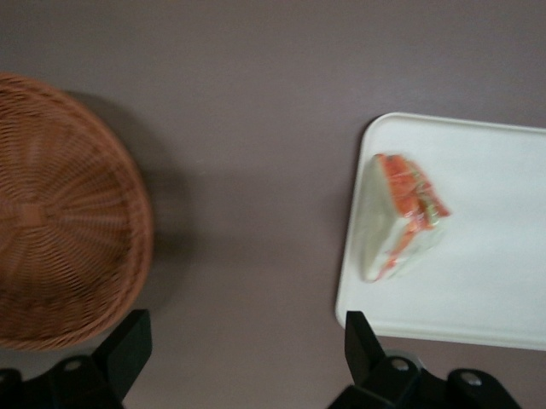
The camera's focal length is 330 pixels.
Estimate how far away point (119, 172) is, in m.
0.323
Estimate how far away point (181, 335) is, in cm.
42.1
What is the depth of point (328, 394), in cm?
43.9
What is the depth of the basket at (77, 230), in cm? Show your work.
Real size ≈ 25.7 cm
Opposite edges: (76, 101), (76, 342)
Apparent size = 342 - 101 = 241 px
Distance from the camera = focal length · real size / apparent size = 330 · 25.7 / 241 = 35.2 cm
